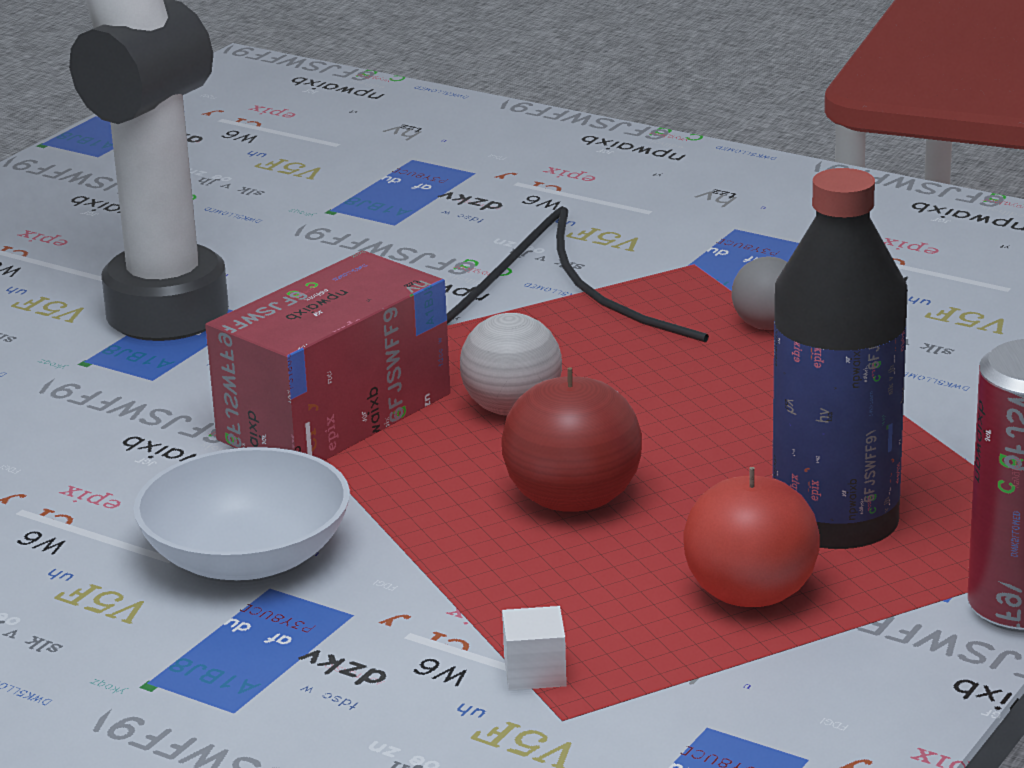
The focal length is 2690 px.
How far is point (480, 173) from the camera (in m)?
1.806
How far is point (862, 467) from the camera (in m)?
1.337
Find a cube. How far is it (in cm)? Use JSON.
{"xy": [534, 648], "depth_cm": 124.5}
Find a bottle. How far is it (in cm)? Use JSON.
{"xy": [841, 367], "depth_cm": 131.0}
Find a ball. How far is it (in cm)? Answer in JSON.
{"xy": [507, 360], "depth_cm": 146.1}
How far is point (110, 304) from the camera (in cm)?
159.8
